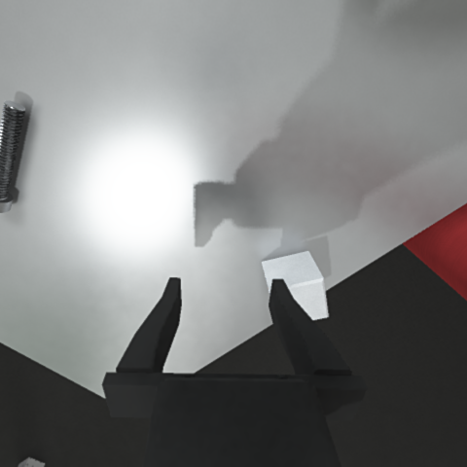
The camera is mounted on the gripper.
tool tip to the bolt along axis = 0.032 m.
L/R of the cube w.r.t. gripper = Right.
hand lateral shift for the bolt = Left by 0.126 m.
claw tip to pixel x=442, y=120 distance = 0.156 m.
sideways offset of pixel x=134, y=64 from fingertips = Left by 0.049 m.
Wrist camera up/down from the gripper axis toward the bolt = Up.
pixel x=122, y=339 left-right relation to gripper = Left.
